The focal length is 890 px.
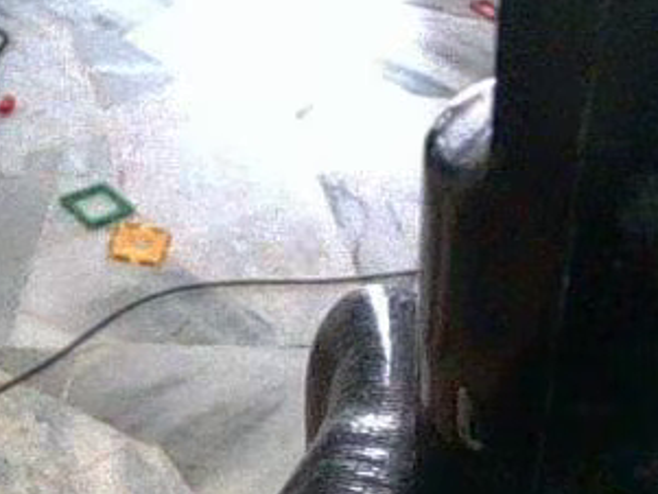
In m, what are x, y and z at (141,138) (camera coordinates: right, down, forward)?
(-0.266, -0.154, 1.362)

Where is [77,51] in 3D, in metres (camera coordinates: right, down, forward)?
(-0.384, -0.301, 1.494)

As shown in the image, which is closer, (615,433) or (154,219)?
(615,433)

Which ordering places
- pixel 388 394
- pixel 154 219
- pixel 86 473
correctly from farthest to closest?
1. pixel 154 219
2. pixel 86 473
3. pixel 388 394

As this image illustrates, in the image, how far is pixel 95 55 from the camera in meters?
1.49

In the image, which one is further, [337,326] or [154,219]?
[154,219]

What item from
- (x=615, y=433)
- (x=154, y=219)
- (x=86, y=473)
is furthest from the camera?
(x=154, y=219)

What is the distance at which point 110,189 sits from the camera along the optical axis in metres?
1.27

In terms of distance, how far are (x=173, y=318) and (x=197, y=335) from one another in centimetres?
3.9

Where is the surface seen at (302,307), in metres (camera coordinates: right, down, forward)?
(-0.031, 0.078, 1.164)

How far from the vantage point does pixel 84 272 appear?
3.767 ft

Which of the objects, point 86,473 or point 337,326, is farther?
point 86,473

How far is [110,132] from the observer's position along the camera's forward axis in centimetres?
136.1

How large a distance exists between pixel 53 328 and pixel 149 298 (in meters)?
0.12

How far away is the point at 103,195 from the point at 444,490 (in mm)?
1235

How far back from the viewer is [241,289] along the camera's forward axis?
3.839 ft

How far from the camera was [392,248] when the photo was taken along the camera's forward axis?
1.28 m

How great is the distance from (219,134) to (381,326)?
4.401ft

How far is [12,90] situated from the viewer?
1.39 m

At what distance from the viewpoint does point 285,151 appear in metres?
1.40

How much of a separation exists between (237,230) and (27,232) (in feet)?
0.85

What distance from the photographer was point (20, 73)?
1.42 m

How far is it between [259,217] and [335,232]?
0.11 meters
